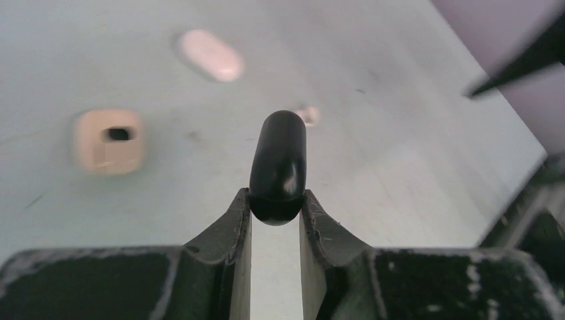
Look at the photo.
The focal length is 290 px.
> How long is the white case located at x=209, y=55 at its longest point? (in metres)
0.068
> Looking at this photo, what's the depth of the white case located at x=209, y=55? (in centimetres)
28.3
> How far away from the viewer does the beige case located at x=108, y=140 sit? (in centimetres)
21.0
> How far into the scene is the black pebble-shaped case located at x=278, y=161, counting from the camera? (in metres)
0.126
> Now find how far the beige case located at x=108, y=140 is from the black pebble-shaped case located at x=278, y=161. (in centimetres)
15.3
